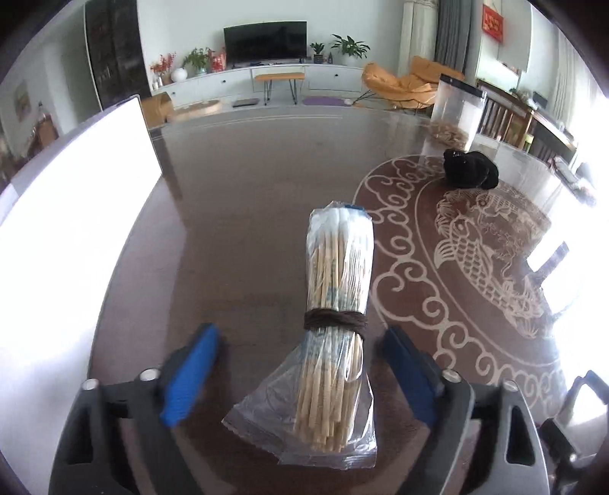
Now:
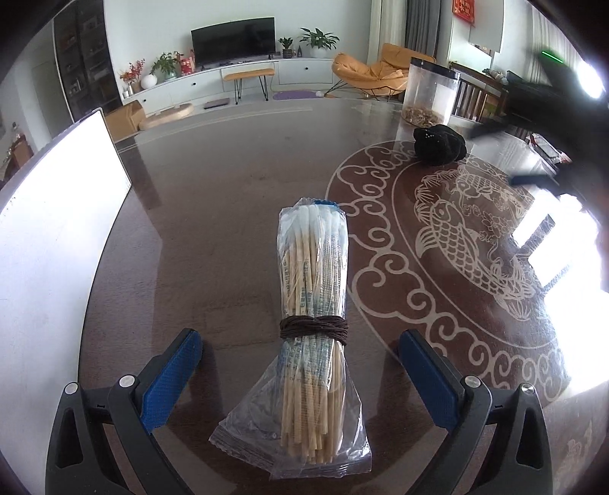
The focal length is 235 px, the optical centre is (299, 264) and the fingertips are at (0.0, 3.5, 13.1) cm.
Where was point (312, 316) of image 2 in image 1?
[336, 310]
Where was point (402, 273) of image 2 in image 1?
[419, 281]
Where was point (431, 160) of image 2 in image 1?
[454, 177]
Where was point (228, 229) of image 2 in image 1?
[255, 226]
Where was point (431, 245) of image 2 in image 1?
[449, 258]
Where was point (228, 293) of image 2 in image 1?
[251, 288]
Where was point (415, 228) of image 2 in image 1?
[435, 240]
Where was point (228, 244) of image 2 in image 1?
[254, 241]
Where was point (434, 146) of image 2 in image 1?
[460, 167]
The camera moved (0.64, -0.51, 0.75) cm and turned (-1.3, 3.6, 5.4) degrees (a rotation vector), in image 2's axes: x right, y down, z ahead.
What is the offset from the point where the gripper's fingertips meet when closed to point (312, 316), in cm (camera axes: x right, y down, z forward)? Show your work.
Match in image 1: (336, 310)
Lens distortion: small
With the camera's turn undone = (336, 310) rotated by (1.3, -3.6, -5.4) degrees = (325, 301)
Parallax in y = 301 - 316 = -15 px
Pixels from centre = 301 - 264 = 37 px
Depth = (focal length * move down - pixels from centre * move ahead) / parallax = (235 * (-0.51) - 37 * 0.75) / (-15) = (-119.85 - 27.75) / (-15) = -147.6 / (-15) = 9.8 cm
Right of the camera = (x - centre x) * depth / focal length = (312 - 299) * 9.8 / 235 = 0.5 cm
Down from the camera = (y - centre y) * depth / focal length = (316 - 264) * 9.8 / 235 = 2.2 cm
Offset = (right, down, depth) - fingertips = (0.5, 2.2, 9.8) - (0.0, 3.5, 13.1) = (0.5, -1.3, -3.3) cm
Between the fingers? no
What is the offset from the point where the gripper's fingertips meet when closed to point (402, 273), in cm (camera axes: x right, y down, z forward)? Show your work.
Match in image 1: (419, 281)
Lens distortion: small
With the camera's turn undone = (419, 281) rotated by (1.3, -3.6, -5.4) degrees = (402, 265)
Parallax in y = 265 - 273 = -8 px, too small to triangulate
Estimated depth ~ 14.2 cm
Right of the camera ~ 6.7 cm
Down from the camera ~ 0.6 cm
Offset = (right, down, depth) - fingertips = (6.7, 0.6, 14.2) - (0.0, 3.5, 13.1) = (6.7, -2.9, 1.1) cm
Between the fingers? no
